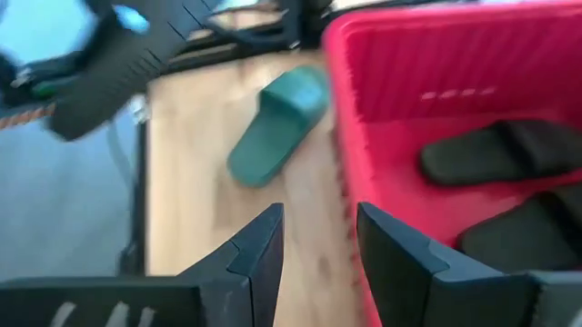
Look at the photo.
Operator: If the image were flipped left-to-right, on which side of the teal slide located at (294, 98) would the black slide located at (524, 149) be, right or left?
Robot: left
Operator: If the teal slide located at (294, 98) and the black slide located at (524, 149) were swept leftward together in the camera's view, which of the black slide located at (524, 149) or the teal slide located at (294, 98) would be at the back, liable to be bumped from behind?
Robot: the black slide
